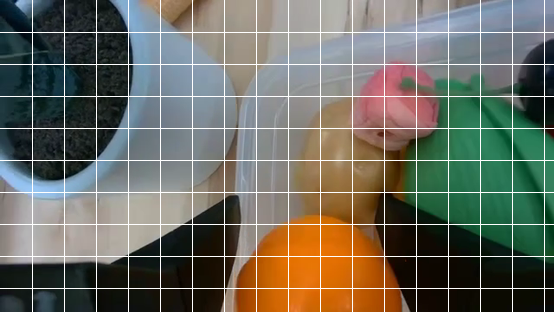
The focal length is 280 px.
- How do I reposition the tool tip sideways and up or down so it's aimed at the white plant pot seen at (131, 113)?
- You'd go 6.2 cm to the left and 3.7 cm up.
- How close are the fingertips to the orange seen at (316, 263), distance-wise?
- approx 3.5 cm
